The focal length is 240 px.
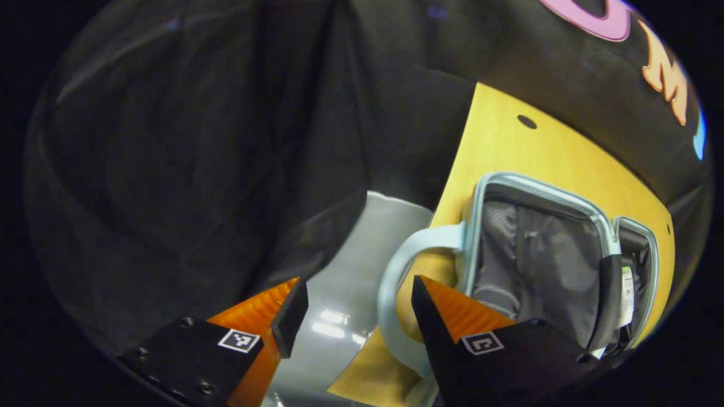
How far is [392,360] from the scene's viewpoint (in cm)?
16.5

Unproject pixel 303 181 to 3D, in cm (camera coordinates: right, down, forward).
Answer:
(-16.2, -6.7, 62.5)

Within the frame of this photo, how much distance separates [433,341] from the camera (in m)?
0.09

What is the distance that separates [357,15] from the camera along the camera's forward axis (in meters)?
0.38

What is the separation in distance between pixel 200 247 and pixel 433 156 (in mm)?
720

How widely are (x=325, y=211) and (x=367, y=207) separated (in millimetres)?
267

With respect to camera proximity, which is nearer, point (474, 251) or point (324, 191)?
point (474, 251)

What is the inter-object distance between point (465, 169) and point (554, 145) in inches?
11.83

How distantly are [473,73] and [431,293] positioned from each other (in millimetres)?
616

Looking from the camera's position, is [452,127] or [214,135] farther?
[452,127]

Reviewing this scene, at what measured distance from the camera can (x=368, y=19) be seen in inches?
15.58

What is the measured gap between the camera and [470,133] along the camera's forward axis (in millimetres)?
364

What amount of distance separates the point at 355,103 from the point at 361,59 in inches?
6.04

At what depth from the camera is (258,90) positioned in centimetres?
31.2

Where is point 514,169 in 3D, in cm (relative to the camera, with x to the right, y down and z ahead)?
(25.1, -5.9, 32.0)

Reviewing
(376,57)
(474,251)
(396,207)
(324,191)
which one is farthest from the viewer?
(396,207)

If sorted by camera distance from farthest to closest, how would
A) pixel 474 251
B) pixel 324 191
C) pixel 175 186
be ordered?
1. pixel 324 191
2. pixel 175 186
3. pixel 474 251

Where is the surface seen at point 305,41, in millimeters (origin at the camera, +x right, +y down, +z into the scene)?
(-109, -346, 329)

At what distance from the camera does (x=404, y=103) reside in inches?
23.85

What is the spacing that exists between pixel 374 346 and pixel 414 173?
744 mm

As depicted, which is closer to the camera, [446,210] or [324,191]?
[446,210]

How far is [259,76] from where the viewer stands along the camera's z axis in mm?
294

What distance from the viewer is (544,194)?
0.677ft
